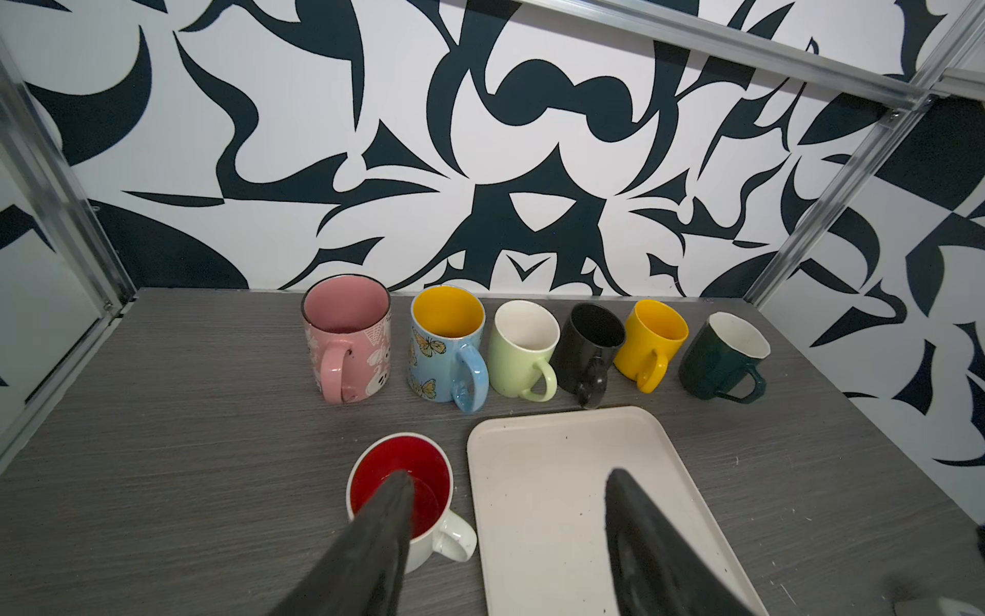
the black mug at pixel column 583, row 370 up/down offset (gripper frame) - Down 205 mm.
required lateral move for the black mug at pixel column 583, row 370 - Right.
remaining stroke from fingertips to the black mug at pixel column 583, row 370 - 308 mm.
